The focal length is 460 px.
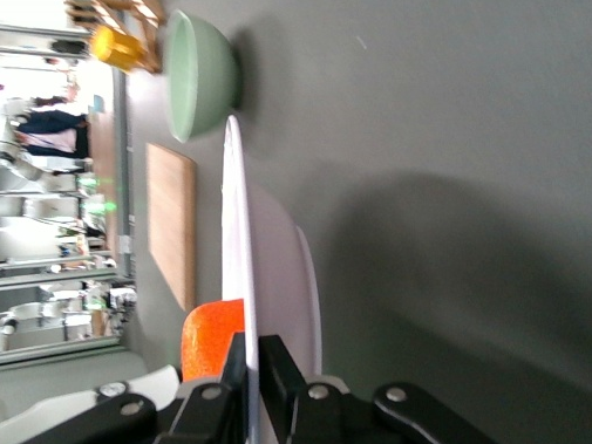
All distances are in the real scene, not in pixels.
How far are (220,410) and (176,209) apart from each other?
641 millimetres

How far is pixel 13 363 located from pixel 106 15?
1.034m

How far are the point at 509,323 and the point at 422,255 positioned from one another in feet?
0.187

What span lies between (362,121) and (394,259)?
8.8cm

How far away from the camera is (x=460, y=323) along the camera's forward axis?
0.732ft

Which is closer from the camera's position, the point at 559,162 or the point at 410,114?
the point at 559,162

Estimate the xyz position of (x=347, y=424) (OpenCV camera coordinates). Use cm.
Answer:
(1.2, 4.8, 10.9)

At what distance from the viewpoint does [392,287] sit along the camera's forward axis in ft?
0.877

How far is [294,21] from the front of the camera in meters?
0.354

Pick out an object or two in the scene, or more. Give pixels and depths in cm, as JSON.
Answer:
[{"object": "orange", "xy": [215, 334], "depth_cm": 21.6}]

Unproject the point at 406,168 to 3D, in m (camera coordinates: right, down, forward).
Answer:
(0.060, -0.030, 0.250)

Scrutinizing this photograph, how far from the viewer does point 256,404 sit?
0.453 ft

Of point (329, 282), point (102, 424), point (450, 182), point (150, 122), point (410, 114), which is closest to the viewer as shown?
point (102, 424)

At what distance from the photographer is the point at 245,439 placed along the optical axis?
0.136 meters

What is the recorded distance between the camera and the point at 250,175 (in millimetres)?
462

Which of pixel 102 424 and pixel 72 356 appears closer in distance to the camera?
pixel 102 424

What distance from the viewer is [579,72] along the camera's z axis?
164 millimetres

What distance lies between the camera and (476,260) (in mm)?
212
